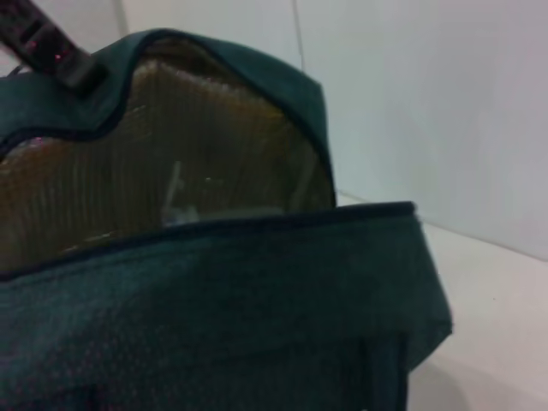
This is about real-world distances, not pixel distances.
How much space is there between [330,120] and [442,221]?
190 mm

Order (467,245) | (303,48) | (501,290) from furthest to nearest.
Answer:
1. (303,48)
2. (467,245)
3. (501,290)

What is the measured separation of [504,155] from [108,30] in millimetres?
1054

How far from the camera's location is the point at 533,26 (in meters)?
0.409

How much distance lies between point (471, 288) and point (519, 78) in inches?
6.99

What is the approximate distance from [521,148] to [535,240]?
0.083 metres

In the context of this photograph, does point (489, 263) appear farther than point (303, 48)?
No

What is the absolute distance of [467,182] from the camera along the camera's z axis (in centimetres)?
50.6

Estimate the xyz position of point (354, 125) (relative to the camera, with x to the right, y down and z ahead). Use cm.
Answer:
(8.8, -9.7, 61.1)

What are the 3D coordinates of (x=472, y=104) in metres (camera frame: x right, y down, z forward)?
(0.174, -0.094, 0.474)

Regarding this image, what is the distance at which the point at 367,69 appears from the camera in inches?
22.21

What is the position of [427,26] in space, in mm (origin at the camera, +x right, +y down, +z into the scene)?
(137, -168, 486)

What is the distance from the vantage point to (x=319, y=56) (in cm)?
61.9

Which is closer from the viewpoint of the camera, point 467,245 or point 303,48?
point 467,245

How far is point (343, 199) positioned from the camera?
0.667 m

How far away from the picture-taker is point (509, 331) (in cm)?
35.9

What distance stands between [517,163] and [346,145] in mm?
221

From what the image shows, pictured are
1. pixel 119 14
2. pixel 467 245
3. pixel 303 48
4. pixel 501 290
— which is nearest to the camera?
pixel 501 290

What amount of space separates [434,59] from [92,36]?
984mm

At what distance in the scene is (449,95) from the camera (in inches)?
19.37

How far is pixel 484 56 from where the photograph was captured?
451 mm

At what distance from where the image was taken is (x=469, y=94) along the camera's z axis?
18.65 inches

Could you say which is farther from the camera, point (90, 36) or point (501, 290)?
point (90, 36)
